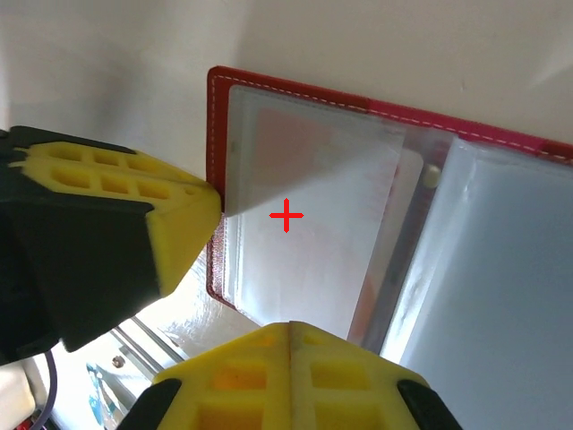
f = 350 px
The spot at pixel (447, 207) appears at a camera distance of 8.9 centimetres.
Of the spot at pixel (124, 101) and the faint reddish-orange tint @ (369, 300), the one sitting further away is the spot at pixel (124, 101).
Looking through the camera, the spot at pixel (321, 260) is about 12.2 centimetres away.
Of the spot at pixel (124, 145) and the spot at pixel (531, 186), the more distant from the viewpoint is the spot at pixel (124, 145).
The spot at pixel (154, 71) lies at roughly 14.6 centimetres from the camera.
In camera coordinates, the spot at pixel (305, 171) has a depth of 11.4 centimetres.
